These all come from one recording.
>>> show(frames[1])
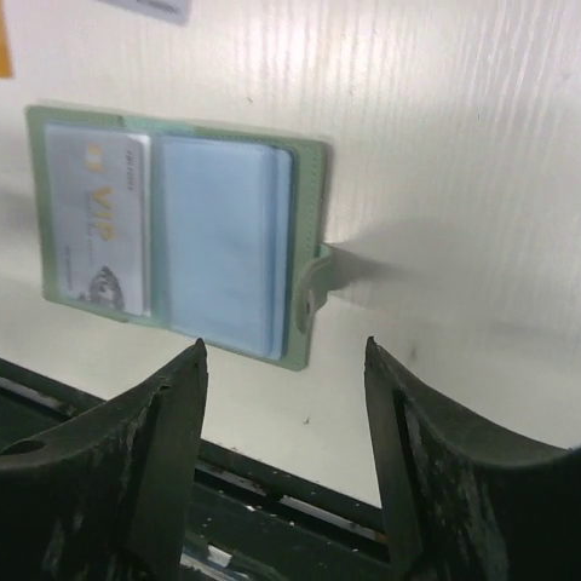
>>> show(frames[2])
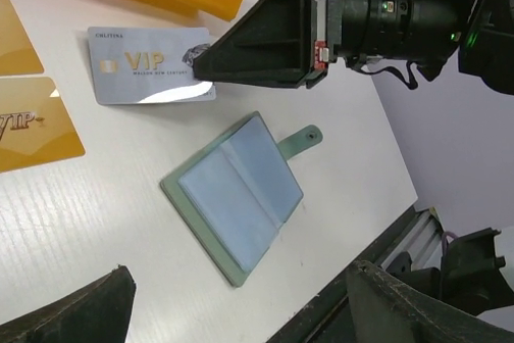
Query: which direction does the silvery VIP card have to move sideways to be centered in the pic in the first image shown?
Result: Right
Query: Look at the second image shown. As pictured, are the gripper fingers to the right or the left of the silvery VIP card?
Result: Right
